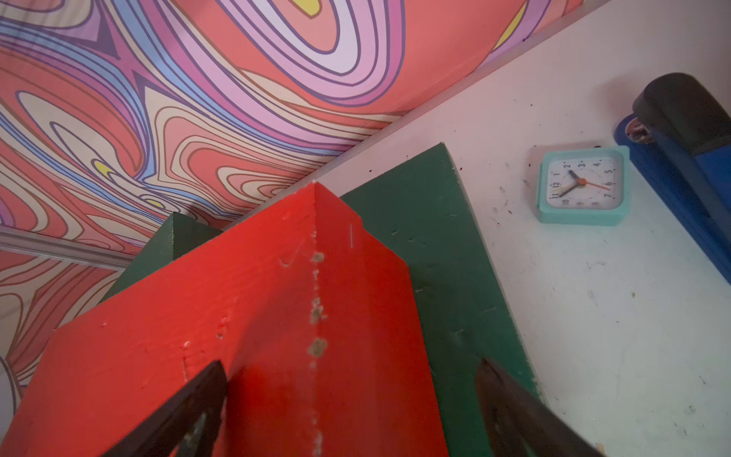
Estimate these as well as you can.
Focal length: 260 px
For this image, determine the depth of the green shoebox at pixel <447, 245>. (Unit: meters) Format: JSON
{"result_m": 0.183}
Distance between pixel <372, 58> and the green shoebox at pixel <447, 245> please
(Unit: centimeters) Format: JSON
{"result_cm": 28.1}
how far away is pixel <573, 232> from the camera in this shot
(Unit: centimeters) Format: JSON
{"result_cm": 24.7}
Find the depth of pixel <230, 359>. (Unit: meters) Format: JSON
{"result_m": 0.103}
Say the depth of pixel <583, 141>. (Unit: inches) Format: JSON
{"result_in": 10.4}
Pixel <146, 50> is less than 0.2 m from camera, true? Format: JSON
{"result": false}
